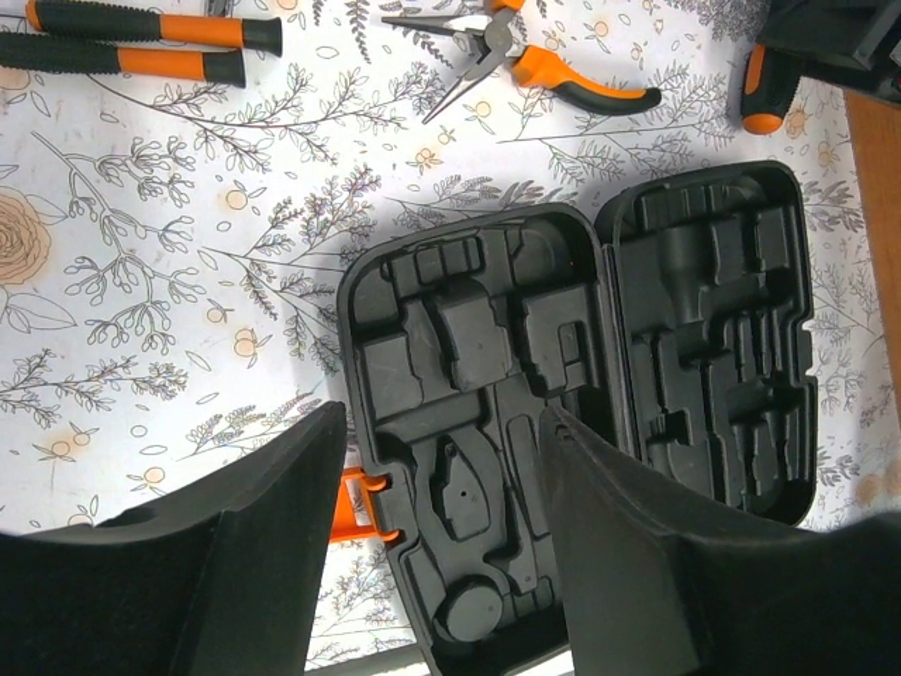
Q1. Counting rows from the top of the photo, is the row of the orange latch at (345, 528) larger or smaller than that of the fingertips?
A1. larger

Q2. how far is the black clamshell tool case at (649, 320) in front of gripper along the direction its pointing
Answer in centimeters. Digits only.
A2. 13.7

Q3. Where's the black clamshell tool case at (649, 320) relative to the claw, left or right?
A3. right

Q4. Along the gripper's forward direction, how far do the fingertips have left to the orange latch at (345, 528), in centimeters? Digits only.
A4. 2.9

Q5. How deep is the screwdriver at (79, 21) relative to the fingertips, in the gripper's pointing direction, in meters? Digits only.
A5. 0.152

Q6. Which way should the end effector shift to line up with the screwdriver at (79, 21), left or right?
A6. left

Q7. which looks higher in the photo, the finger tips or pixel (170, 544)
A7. the finger tips

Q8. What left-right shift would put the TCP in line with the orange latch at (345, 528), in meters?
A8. 0.053 to the left

